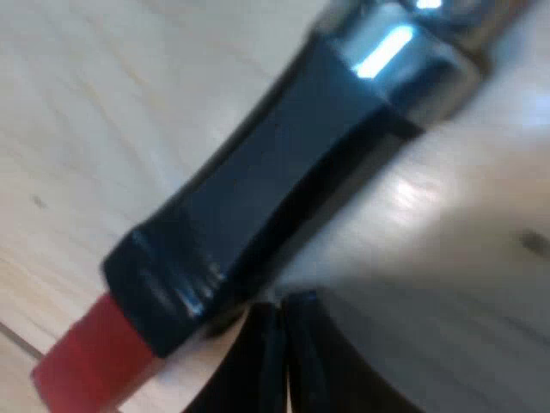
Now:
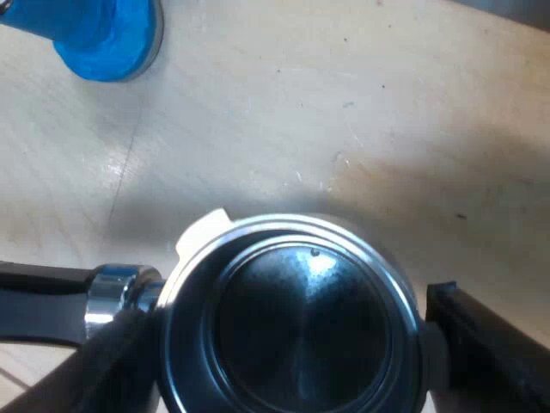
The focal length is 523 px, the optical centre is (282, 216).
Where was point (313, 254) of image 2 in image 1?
out of view
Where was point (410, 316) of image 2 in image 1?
out of view
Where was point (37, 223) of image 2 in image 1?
[66, 110]
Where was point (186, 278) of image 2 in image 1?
moved
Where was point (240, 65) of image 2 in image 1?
out of view
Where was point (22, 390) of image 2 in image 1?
hidden
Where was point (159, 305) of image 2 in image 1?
moved
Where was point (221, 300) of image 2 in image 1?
out of view
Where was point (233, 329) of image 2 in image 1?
out of view
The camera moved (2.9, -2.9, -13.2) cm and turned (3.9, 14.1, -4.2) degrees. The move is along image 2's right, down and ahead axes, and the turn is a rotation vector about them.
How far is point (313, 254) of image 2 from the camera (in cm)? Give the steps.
Match in image 1: out of view, so can't triangulate
Depth ≈ 12.2 cm
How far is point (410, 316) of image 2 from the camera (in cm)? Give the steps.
Match in image 1: out of view, so can't triangulate
Depth ≈ 10.7 cm
